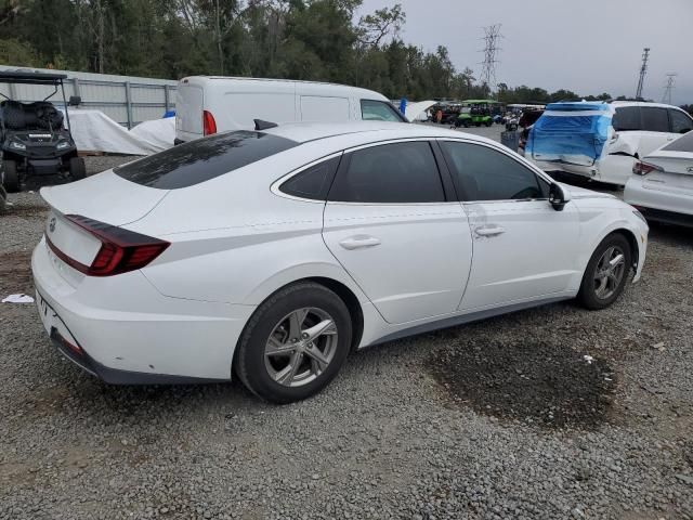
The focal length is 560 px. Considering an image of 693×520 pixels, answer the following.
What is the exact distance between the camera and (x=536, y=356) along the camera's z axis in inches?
154

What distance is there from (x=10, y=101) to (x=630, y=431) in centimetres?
1074

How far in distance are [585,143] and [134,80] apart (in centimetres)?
1549

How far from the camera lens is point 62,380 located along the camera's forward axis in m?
3.31

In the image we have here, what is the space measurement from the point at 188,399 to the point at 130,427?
0.37 meters

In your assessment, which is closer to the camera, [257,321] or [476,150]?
[257,321]

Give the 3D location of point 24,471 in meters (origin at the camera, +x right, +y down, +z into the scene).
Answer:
(-1.46, 0.96, 2.55)

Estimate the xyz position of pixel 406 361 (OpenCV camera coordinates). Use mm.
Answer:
(404, 680, 3779)

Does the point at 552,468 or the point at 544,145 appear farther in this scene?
the point at 544,145

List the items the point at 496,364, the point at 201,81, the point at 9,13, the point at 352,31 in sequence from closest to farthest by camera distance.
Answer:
the point at 496,364 < the point at 201,81 < the point at 9,13 < the point at 352,31

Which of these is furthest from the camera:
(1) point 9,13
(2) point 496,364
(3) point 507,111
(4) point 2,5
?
(3) point 507,111

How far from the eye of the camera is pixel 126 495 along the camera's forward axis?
96.1 inches

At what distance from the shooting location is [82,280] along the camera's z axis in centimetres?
265

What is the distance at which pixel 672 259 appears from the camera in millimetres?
6625

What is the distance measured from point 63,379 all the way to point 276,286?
4.94 feet

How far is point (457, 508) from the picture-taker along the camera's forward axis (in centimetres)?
247

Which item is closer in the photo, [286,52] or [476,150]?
[476,150]

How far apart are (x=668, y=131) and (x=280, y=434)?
10945 millimetres

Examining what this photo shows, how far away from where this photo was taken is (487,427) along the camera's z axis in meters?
3.06

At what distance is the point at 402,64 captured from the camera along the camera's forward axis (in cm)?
7444

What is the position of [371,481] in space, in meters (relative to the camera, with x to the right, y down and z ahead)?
(0.12, 1.03, 2.61)

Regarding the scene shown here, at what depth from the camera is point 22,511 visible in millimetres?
2314

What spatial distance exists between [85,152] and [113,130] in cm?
89
